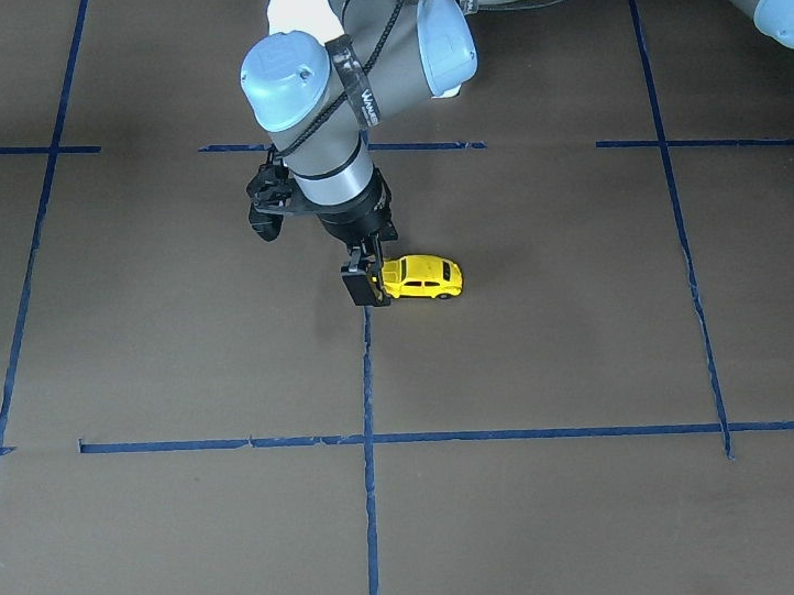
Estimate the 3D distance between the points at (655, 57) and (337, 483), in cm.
74.6
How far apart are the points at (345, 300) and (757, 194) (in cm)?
55.7
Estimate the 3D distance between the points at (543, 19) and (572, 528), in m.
0.73
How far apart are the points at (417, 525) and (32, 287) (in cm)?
52.6
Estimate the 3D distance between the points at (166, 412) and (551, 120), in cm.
62.1
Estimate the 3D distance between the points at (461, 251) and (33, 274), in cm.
50.9
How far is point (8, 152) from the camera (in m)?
0.97
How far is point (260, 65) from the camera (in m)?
0.62
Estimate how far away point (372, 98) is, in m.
0.64
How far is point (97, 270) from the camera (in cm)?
90.3
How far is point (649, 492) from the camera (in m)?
0.82
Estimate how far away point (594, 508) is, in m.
0.81
